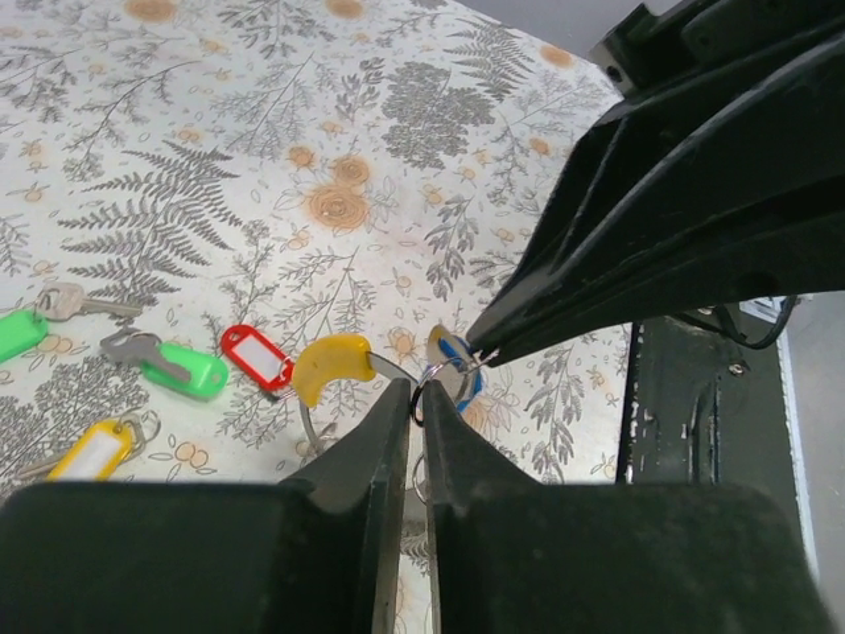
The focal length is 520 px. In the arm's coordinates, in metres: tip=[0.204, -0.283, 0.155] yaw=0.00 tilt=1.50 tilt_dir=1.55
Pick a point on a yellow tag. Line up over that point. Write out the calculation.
Yellow tag: pixel (336, 357)
Spot straight below the gripper: (412, 387)
Error right in the image ~ -0.020 m
Error up in the image ~ 0.032 m
Image right, in the arm's axes = (cos(yaw), sin(yaw)) = (cos(0.00), sin(0.00)) = (1.000, 0.000)
Image up, in the arm's axes = (-sin(yaw), cos(yaw)) = (0.000, 1.000)
Move = error right * image right + error up * image up = -0.020 * (1.000, 0.000) + 0.032 * (0.000, 1.000) = (-0.020, 0.032) m
Goal = tip + move = (0.204, -0.283) + (-0.020, 0.032) = (0.184, -0.251) m
Distance to move = sqrt((-0.020)**2 + 0.032**2) = 0.038 m
Lined up before moving (within 0.02 m)? 0.038 >= 0.02, so no
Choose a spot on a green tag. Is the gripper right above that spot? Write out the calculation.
Green tag: pixel (209, 370)
Spot straight below the gripper: (412, 387)
Error right in the image ~ -0.081 m
Error up in the image ~ 0.067 m
Image right, in the arm's axes = (cos(yaw), sin(yaw)) = (cos(0.00), sin(0.00)) = (1.000, 0.000)
Image up, in the arm's axes = (-sin(yaw), cos(yaw)) = (0.000, 1.000)
Move = error right * image right + error up * image up = -0.081 * (1.000, 0.000) + 0.067 * (0.000, 1.000) = (-0.081, 0.067) m
Goal = tip + move = (0.204, -0.283) + (-0.081, 0.067) = (0.123, -0.216) m
Distance to move = sqrt((-0.081)**2 + 0.067**2) = 0.105 m
Lined up (within 0.02 m)? 0.105 >= 0.02, so no
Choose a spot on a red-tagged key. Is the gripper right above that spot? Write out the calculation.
Red-tagged key: pixel (251, 350)
Spot straight below the gripper: (412, 387)
Error right in the image ~ -0.063 m
Error up in the image ~ 0.085 m
Image right, in the arm's axes = (cos(yaw), sin(yaw)) = (cos(0.00), sin(0.00)) = (1.000, 0.000)
Image up, in the arm's axes = (-sin(yaw), cos(yaw)) = (0.000, 1.000)
Move = error right * image right + error up * image up = -0.063 * (1.000, 0.000) + 0.085 * (0.000, 1.000) = (-0.063, 0.085) m
Goal = tip + move = (0.204, -0.283) + (-0.063, 0.085) = (0.141, -0.198) m
Distance to move = sqrt((-0.063)**2 + 0.085**2) = 0.106 m
Lined up (within 0.02 m)? 0.106 >= 0.02, so no
